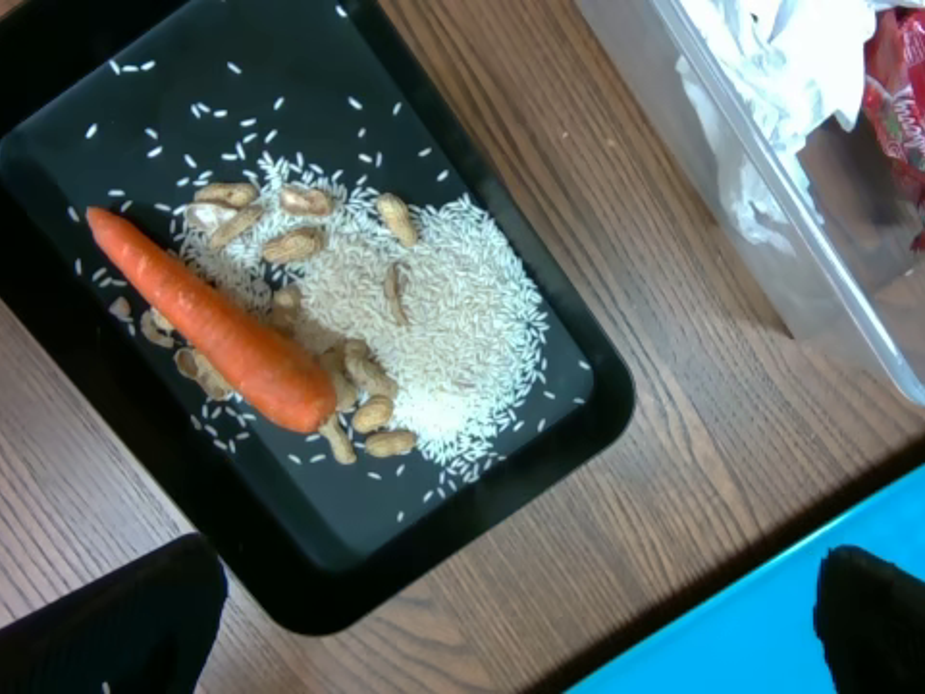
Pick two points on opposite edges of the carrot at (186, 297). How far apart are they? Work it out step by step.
Physical size ≈ 13.6 cm
Edges: (90, 211), (324, 420)
Size in pixels = √((324 - 90)² + (420 - 211)²) = 314 px
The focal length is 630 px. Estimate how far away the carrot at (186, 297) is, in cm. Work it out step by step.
Depth = focal length · physical size / size in pixels = 630 · 13.6 / 314 = 27.3 cm
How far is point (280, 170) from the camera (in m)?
0.279
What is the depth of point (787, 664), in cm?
33.1
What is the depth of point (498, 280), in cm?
29.2
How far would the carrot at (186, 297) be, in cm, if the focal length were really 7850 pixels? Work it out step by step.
Depth = focal length · physical size / size in pixels = 7850 · 13.6 / 314 = 340.0 cm
